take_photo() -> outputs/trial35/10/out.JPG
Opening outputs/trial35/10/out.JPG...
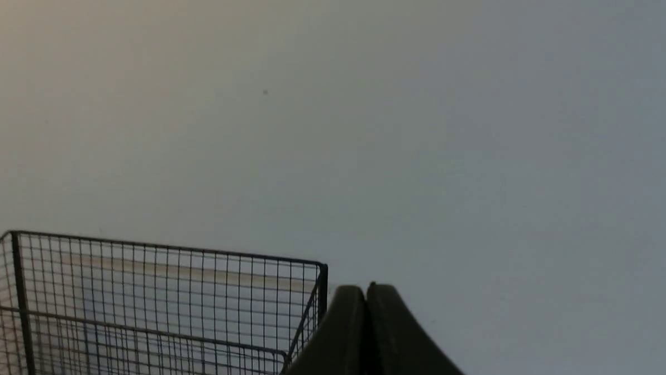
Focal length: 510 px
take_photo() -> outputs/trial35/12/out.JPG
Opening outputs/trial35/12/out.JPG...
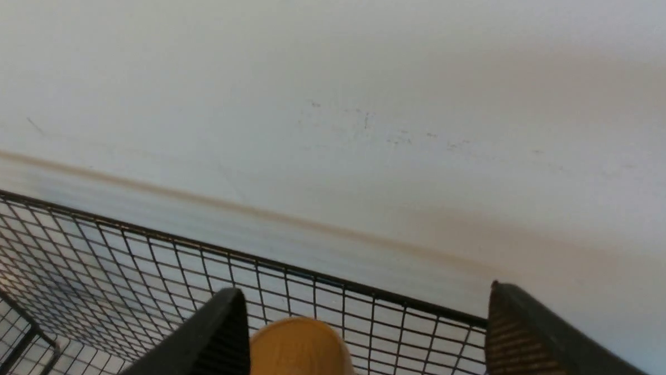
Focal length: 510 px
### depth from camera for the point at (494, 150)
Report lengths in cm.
20 cm

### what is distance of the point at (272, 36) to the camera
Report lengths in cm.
20 cm

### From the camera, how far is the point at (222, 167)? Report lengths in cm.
26 cm

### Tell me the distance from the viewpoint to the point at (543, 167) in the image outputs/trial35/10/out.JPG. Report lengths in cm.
44 cm

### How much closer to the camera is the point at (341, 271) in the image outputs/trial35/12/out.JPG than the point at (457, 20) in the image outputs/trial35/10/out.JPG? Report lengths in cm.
13 cm

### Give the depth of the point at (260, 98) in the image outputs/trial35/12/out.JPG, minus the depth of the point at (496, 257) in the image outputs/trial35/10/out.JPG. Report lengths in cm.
-25 cm

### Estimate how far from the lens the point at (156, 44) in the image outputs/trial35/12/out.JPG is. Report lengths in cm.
22 cm

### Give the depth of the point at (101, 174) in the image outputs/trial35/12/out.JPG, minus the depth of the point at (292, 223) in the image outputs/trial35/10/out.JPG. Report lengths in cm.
-21 cm

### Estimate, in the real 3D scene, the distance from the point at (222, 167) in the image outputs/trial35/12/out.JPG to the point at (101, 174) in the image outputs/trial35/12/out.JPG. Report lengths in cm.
9 cm

